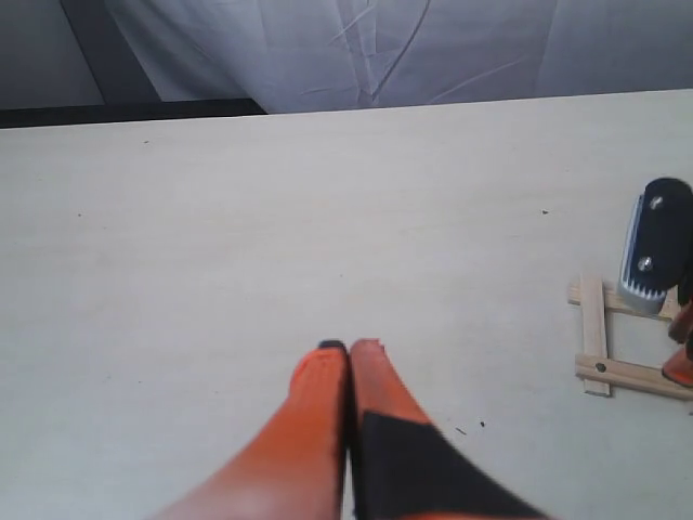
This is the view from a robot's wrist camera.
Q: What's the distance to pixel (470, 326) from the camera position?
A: The depth is 47.2 centimetres.
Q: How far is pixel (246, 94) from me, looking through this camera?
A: Looks like 92.8 centimetres.
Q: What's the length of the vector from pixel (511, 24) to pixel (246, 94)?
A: It comes to 44.4 centimetres.
